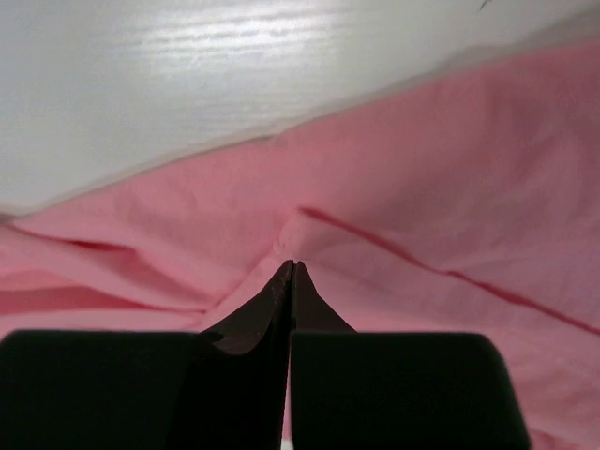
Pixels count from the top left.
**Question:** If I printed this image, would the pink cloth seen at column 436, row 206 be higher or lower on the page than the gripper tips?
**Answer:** higher

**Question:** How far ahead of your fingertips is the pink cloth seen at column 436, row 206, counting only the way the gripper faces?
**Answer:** 16 millimetres

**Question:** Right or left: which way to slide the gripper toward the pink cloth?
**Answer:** right

